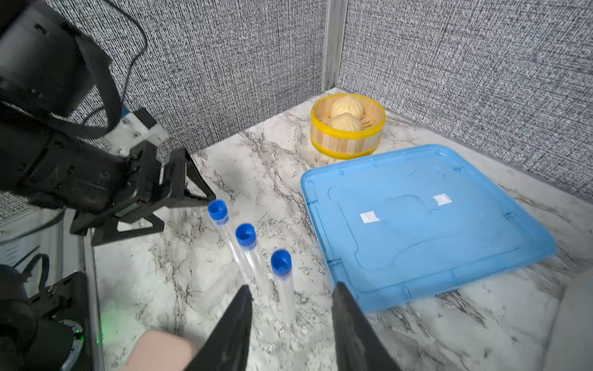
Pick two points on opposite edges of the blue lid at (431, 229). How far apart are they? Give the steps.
Real size ≈ 26.5 cm
Edge pixels: (409, 148), (448, 290)
Size in pixels = √((448 − 409)² + (290 − 148)²) = 147 px
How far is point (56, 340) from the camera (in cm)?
23.0
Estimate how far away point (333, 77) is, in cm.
72.3
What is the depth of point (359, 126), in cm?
43.0
